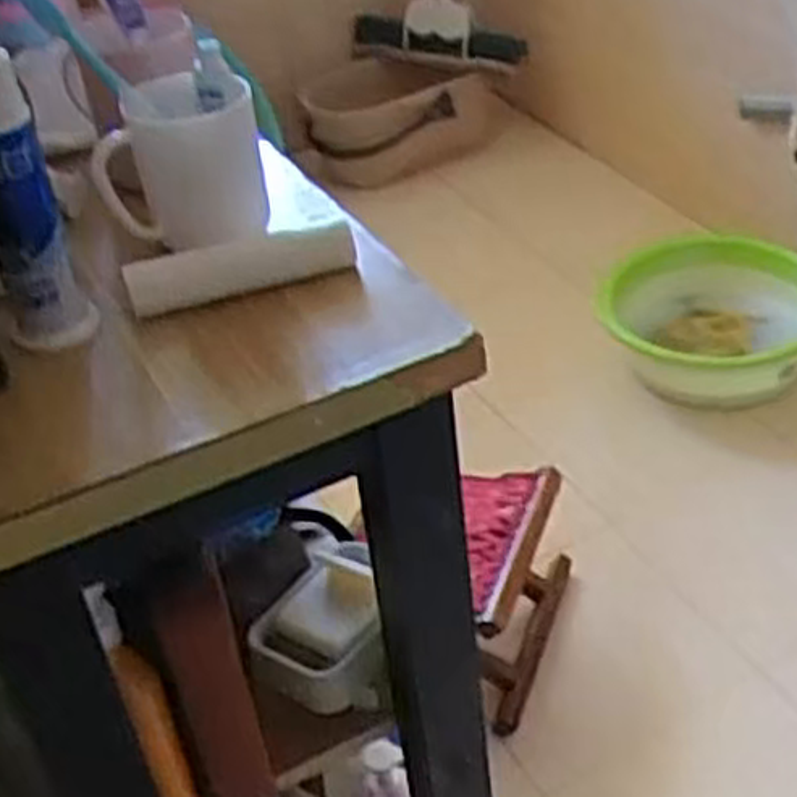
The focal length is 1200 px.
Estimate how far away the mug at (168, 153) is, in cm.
72.5
